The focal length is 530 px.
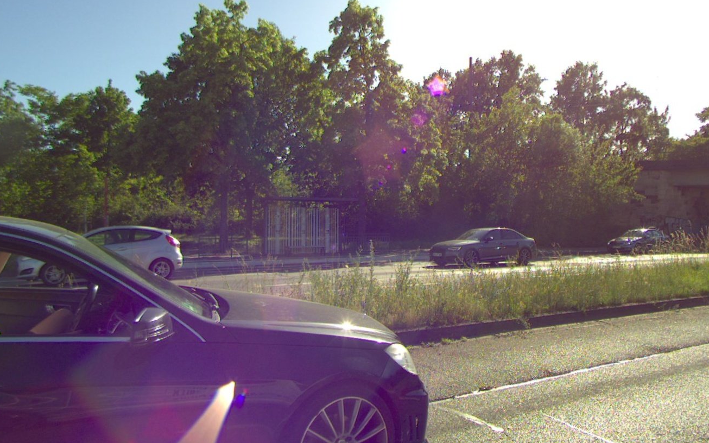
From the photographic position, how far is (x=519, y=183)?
1417 inches

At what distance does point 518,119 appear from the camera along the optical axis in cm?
3736

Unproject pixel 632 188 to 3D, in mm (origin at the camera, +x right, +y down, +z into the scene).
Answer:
(21879, -2548, 41986)

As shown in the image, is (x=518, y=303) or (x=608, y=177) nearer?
(x=518, y=303)

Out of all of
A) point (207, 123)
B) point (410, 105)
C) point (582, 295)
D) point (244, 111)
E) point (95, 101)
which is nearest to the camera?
point (582, 295)

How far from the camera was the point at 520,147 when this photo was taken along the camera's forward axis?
35869 millimetres

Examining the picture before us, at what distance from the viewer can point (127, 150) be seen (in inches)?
911

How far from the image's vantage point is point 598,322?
24.8 feet

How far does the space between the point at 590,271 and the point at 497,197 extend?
2571 cm

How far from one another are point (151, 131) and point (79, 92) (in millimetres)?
32427

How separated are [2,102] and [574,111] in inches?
2296

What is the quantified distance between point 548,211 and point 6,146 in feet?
146

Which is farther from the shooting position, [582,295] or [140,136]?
[140,136]

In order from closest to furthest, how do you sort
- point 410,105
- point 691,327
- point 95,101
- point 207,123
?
1. point 691,327
2. point 207,123
3. point 410,105
4. point 95,101

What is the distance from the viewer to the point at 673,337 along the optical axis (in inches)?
266

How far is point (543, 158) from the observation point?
115 ft

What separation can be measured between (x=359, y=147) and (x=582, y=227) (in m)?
18.0

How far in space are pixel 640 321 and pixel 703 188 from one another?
45103 mm

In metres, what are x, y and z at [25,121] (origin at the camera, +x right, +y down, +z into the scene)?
(-30.54, -8.90, 49.57)

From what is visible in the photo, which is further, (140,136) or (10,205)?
(10,205)

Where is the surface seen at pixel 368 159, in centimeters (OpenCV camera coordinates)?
(71, -304, 2736)

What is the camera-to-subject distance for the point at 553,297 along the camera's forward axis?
8.06m

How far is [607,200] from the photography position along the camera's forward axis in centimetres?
4252
